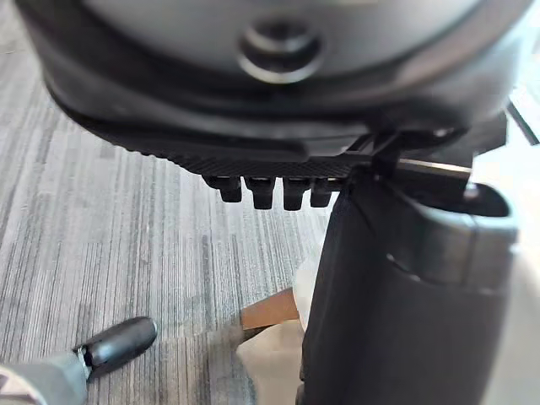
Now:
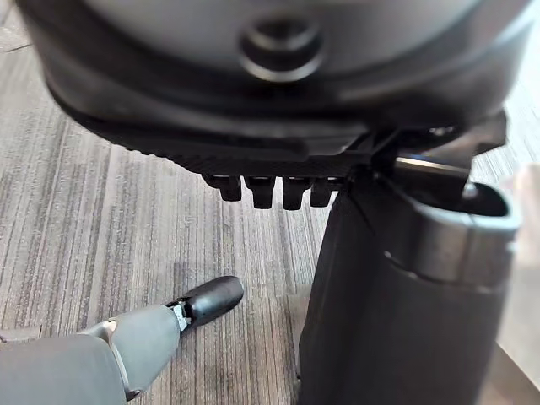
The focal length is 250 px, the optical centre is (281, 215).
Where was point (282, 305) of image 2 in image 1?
[200, 344]
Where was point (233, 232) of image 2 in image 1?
[150, 268]
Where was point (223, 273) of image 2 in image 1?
[135, 314]
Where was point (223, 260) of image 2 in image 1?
[136, 299]
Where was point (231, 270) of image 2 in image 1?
[145, 310]
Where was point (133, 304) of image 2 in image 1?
[28, 353]
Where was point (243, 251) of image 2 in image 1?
[160, 289]
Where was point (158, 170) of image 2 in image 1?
[70, 201]
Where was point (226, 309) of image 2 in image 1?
[136, 353]
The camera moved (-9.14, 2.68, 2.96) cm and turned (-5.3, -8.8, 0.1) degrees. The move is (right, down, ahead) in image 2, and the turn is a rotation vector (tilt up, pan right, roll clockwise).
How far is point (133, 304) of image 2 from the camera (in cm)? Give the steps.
Match in image 1: (28, 353)
Lens distortion: too large to triangulate
Estimated depth ~ 50.8 cm
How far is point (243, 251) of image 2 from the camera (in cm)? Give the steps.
Match in image 1: (160, 289)
Lens distortion: small
Corrected for the turn = (160, 289) rotated by (5.3, 8.8, -0.1) degrees = (207, 261)
Shift in x = 207 - 243 = -36 px
Pixels from centre = 207 - 281 = -74 px
Depth = (focal length * move right - pixels from centre * move ahead) / shift = (250 * (-9.14) - (-74) * 2.96) / (-36) = (-2285 - (-219.04)) / (-36) = -2065.96 / (-36) = 57.4 cm
